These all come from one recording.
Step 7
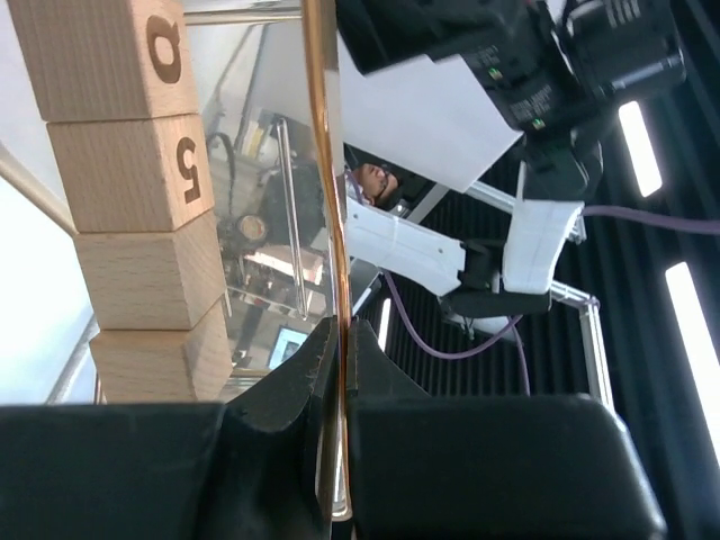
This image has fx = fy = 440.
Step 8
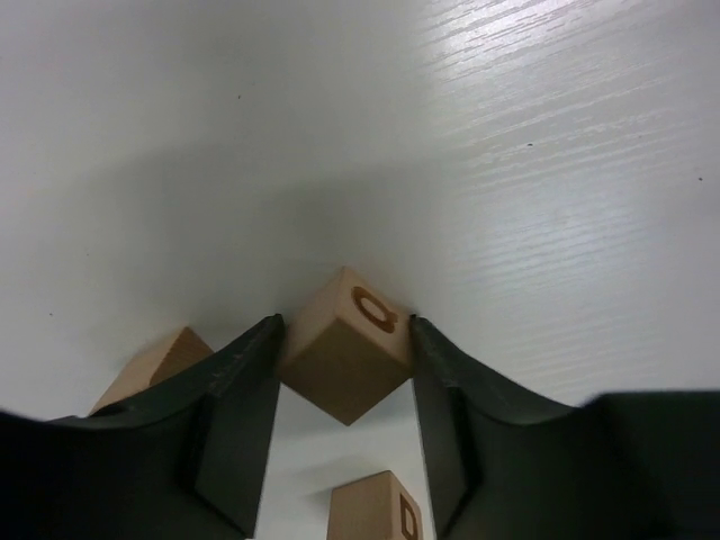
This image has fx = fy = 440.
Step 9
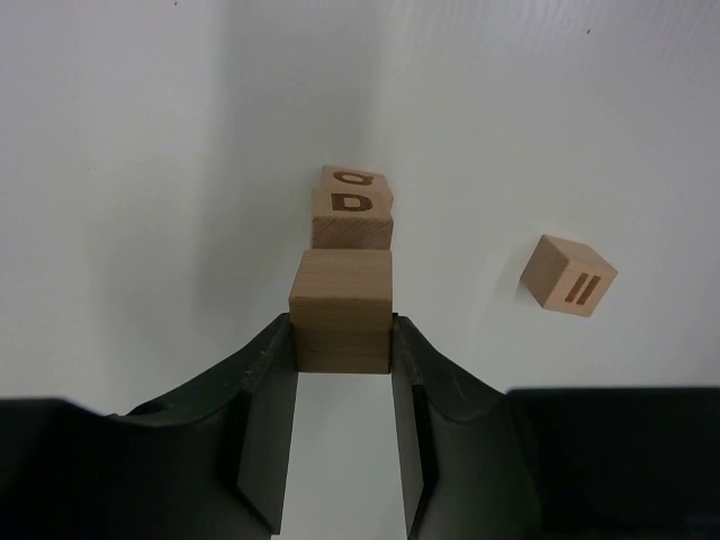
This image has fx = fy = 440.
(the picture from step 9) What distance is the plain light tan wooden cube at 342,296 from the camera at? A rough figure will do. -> 13 cm.
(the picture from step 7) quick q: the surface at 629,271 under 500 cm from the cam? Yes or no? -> Yes.
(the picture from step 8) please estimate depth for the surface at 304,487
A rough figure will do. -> 19 cm.
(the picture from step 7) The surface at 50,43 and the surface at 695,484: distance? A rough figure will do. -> 221 cm.
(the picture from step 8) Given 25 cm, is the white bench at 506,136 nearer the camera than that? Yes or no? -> Yes.
